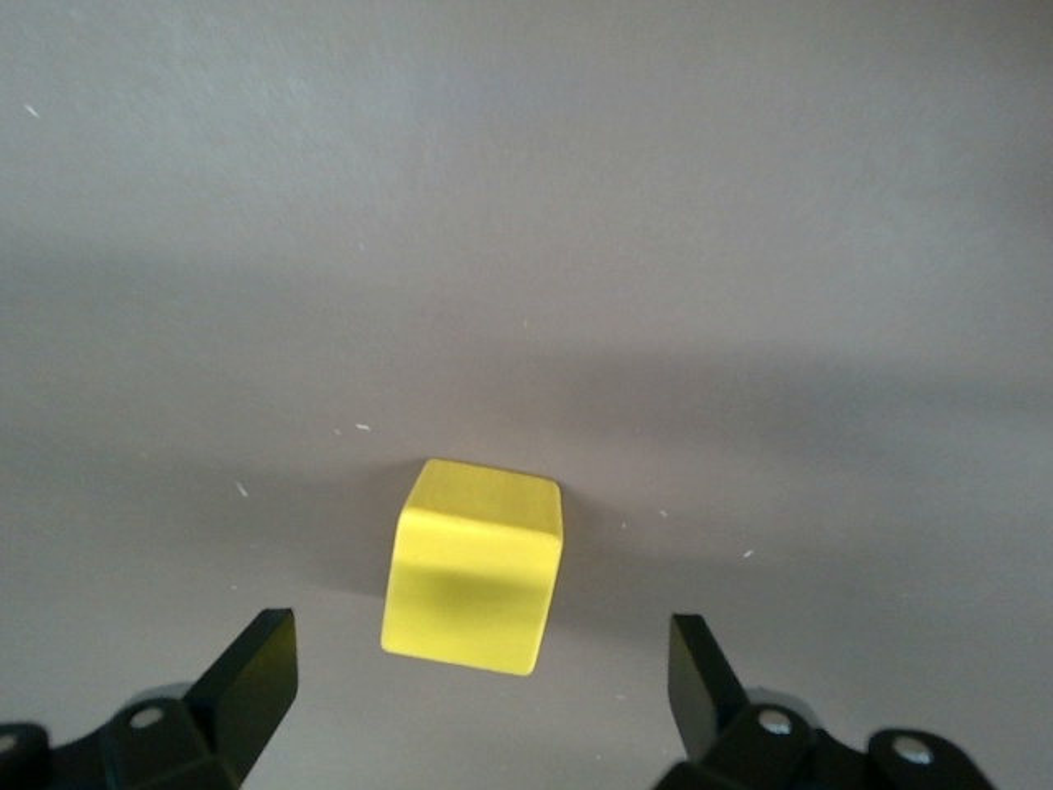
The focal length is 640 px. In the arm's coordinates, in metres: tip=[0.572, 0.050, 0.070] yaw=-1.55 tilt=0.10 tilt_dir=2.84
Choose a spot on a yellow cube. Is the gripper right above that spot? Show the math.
Yellow cube: pixel (481, 530)
Where the gripper would land: (496, 578)
Error right in the picture: about -0.005 m
Error up in the picture: about 0.014 m
Picture right, in the arm's axes = (cos(yaw), sin(yaw)) = (cos(-1.55), sin(-1.55)) = (0.021, -1.000)
Picture up, in the arm's axes = (-sin(yaw), cos(yaw)) = (1.000, 0.021)
Move = error right * picture right + error up * picture up = -0.005 * (0.021, -1.000) + 0.014 * (1.000, 0.021) = (0.014, 0.005) m
New position = tip + move = (0.572, 0.050) + (0.014, 0.005) = (0.586, 0.055) m
Length of the move = sqrt(0.014^2 + 0.005^2) = 0.015 m
Lined up (within 0.02 m)? 0.015 < 0.02, so yes
